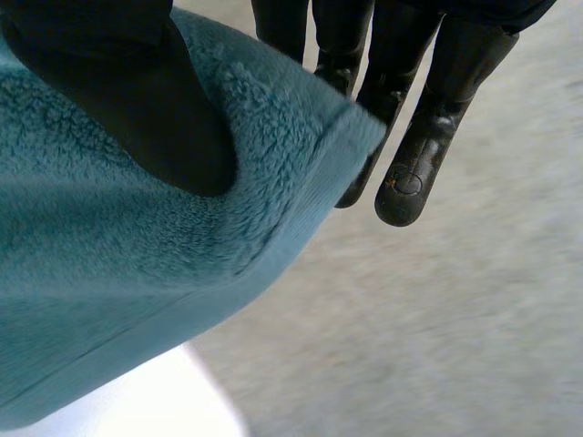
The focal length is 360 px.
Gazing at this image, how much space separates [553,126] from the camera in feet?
2.07

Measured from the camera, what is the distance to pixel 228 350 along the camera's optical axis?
0.66 meters

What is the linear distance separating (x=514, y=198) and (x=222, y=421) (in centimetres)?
64.4

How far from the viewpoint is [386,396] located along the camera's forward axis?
65.7cm

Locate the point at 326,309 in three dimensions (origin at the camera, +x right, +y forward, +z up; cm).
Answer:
(6.9, 65.0, -17.1)

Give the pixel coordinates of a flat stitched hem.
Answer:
(309, 204)

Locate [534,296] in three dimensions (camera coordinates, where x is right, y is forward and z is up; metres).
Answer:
(0.447, 0.646, -0.147)

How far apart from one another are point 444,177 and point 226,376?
537 millimetres

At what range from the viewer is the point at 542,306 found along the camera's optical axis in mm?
647

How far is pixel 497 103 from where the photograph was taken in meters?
0.63

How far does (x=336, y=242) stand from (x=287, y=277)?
0.11 meters

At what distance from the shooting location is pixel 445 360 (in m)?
0.65

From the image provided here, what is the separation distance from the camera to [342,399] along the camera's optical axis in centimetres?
65.8

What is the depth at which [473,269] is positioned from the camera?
64.5cm

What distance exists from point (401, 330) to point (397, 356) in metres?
0.05
